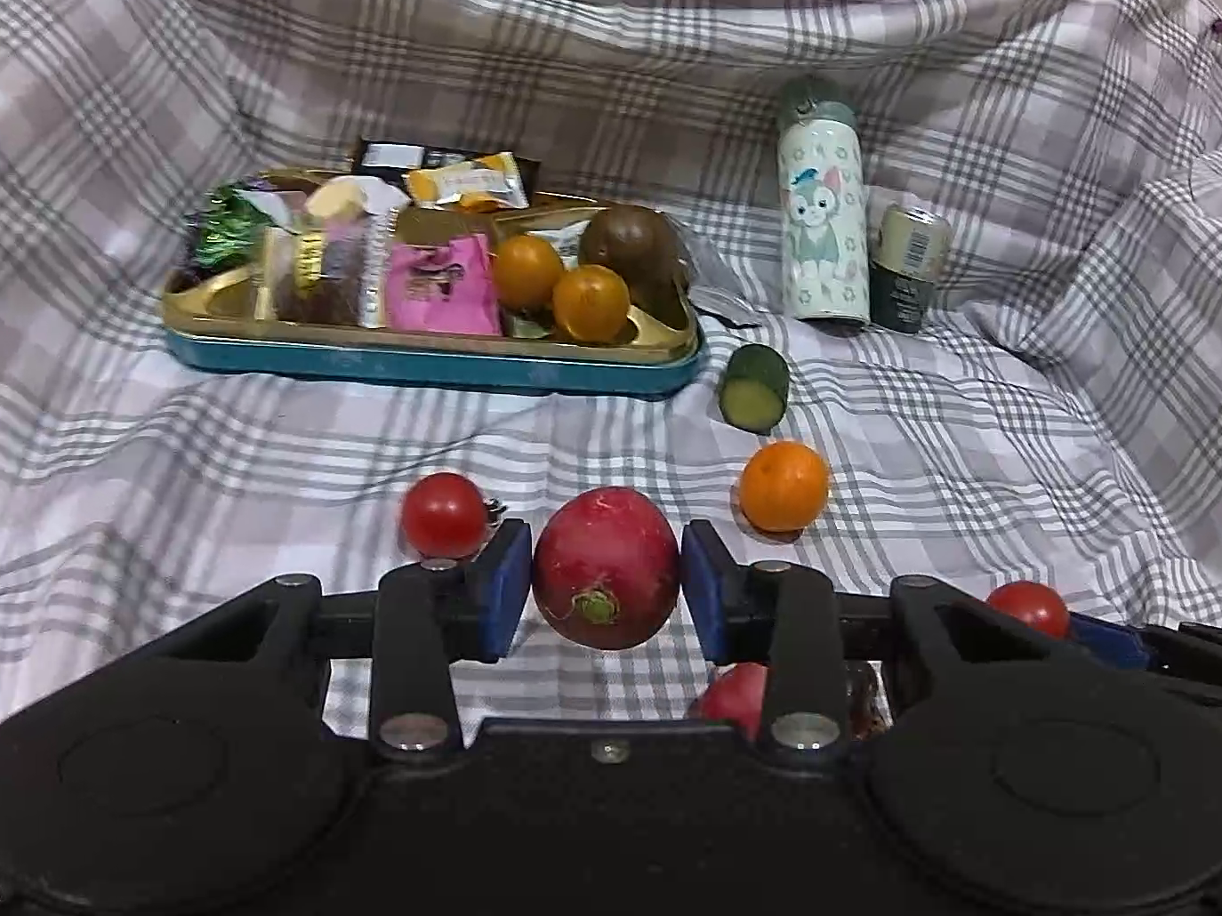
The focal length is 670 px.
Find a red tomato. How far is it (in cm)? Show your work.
Position in the image: (445, 513)
Opposite edges: (400, 515), (487, 515)
Apparent size = 487 - 400 = 87 px
True size ~ 3.3 cm
Distance from the camera = focal length * true size / apparent size = 670 * 3.3 / 87 = 25.4 cm
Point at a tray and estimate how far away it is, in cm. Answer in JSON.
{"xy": [213, 328], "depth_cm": 29.3}
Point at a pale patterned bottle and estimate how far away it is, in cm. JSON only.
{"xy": [820, 159], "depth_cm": 44.8}
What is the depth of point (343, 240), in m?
0.313
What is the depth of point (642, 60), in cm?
42.0
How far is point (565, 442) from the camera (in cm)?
31.3
